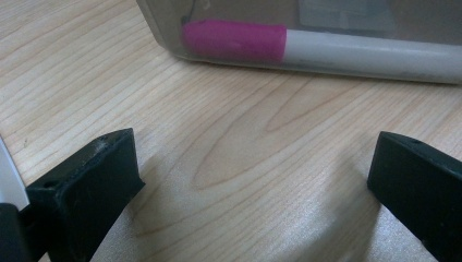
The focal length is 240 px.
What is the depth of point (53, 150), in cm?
10.4
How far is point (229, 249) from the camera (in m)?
0.089
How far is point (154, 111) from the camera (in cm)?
11.2
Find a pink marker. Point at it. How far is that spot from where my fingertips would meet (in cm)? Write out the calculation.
Where the fingertips would meet: at (251, 146), depth: about 11.4 cm
Pink marker: at (234, 42), depth: about 10.5 cm
Forward = object depth - fingertip depth = 10.5 - 11.4 = -0.9 cm
Right of the fingertips: about -0.8 cm
Down from the fingertips: about -4.7 cm
Distance = sqrt(forward^2 + right^2 + down^2) = sqrt((-0.9)^2 + (-0.8)^2 + (-4.7)^2) = 4.9 cm
